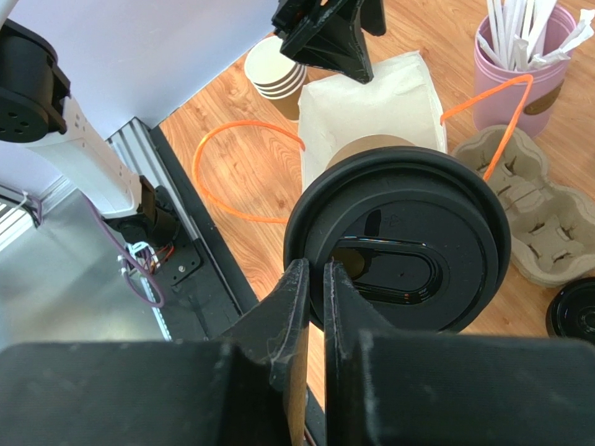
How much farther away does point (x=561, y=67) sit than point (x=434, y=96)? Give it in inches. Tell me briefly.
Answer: Looks like 3in.
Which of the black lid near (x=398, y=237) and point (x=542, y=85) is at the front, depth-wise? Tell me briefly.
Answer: The black lid near (x=398, y=237).
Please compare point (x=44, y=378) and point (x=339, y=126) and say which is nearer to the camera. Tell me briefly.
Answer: Point (x=44, y=378) is nearer the lens.
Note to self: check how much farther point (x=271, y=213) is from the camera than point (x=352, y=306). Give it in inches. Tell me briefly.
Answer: About 23in.
